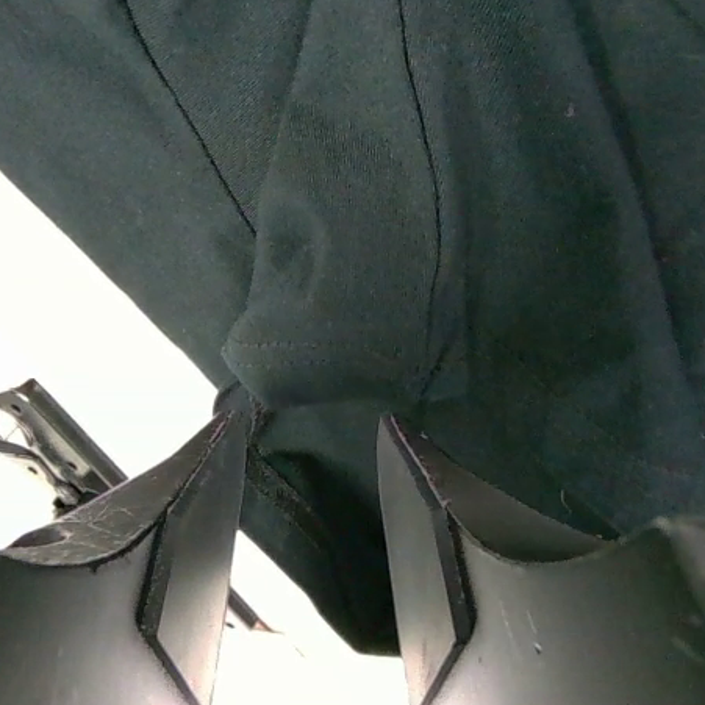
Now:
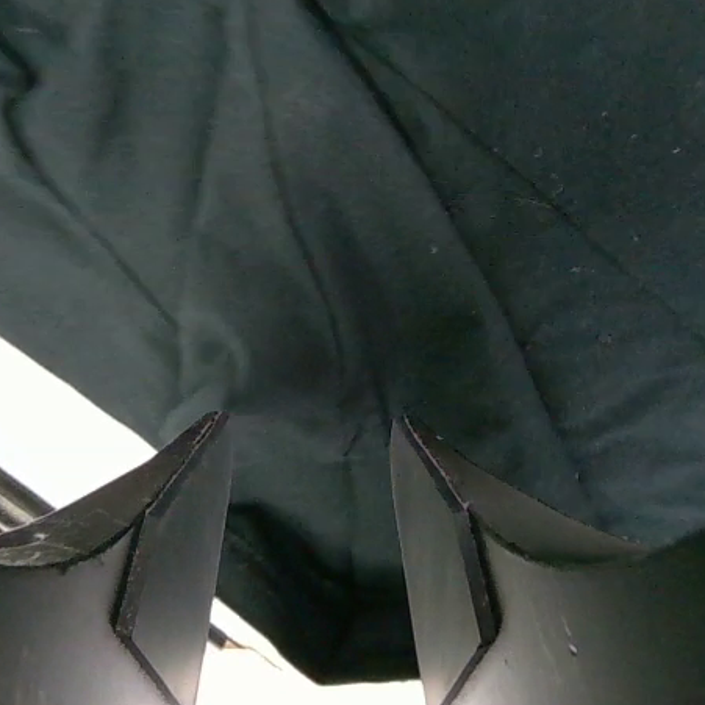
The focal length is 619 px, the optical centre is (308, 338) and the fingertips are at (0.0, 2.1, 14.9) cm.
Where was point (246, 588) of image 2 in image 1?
[290, 538]
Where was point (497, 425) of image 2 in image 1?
[613, 358]
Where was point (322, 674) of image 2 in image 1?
[363, 641]
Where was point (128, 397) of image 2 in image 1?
[190, 316]
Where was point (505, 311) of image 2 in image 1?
[645, 206]
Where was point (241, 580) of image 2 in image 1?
[286, 530]
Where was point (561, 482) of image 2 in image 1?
[684, 437]
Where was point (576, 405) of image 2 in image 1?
out of view
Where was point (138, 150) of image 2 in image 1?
out of view
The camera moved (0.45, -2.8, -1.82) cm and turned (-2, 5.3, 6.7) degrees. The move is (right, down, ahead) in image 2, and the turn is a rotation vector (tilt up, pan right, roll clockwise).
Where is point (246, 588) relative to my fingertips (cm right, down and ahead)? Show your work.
In image 1: (290, 538)
Lens distortion: small
With the camera's turn undone = (290, 538) rotated by (2, -5.3, -6.7) degrees = (255, 519)
Parallax in y = 519 - 588 = -69 px
Pixels from centre = 519 - 338 = 181 px
Depth = (focal length * move down - pixels from centre * move ahead) / parallax = (619 * (-2.8) - 181 * (-1.82)) / (-69) = (-1733.2 - (-329.42)) / (-69) = -1403.78 / (-69) = 20.3 cm
Right of the camera = (x - centre x) * depth / focal length = (246 - 308) * 20.3 / 619 = -2.0 cm
Down from the camera = (y - centre y) * depth / focal length = (588 - 338) * 20.3 / 619 = 8.2 cm
From the fingertips = (right, down, depth) - fingertips = (-2.0, 8.2, 20.3) - (0.0, 2.1, 14.9) = (-2.0, 6.1, 5.4) cm
If I closed now, would that point be between the fingertips? no
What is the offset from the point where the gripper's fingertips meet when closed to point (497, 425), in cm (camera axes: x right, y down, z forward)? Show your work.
In image 1: (613, 358)
Lens distortion: small
With the camera's turn undone = (613, 358) rotated by (2, -5.3, -6.7) degrees = (544, 305)
Parallax in y = 305 - 425 = -120 px
Pixels from centre = 305 - 338 = -33 px
Depth = (focal length * move down - pixels from centre * move ahead) / parallax = (619 * (-2.8) - (-33) * (-1.82)) / (-120) = (-1733.2 - 60.06) / (-120) = -1793.26 / (-120) = 14.9 cm
Right of the camera = (x - centre x) * depth / focal length = (497 - 308) * 14.9 / 619 = 4.5 cm
Down from the camera = (y - centre y) * depth / focal length = (425 - 338) * 14.9 / 619 = 2.1 cm
From the fingertips = (right, down, depth) - fingertips = (4.5, 2.1, 14.9) - (0.0, 2.1, 14.9) = (4.5, 0.0, 0.0) cm
If I closed now, would that point be between the fingertips? maybe
